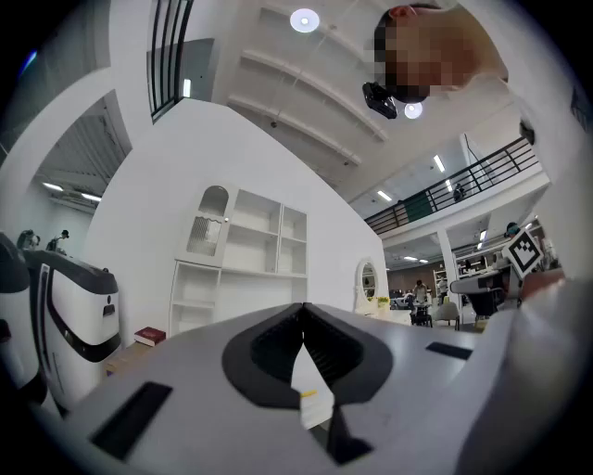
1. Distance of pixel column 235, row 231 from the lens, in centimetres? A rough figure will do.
107 cm
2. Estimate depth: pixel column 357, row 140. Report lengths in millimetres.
4610 mm
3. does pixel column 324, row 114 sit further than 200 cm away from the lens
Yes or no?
Yes
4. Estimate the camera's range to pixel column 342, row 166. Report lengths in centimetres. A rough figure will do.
571 cm
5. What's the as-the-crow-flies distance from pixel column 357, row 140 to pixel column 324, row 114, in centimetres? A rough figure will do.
165 cm
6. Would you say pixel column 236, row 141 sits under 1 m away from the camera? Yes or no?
No
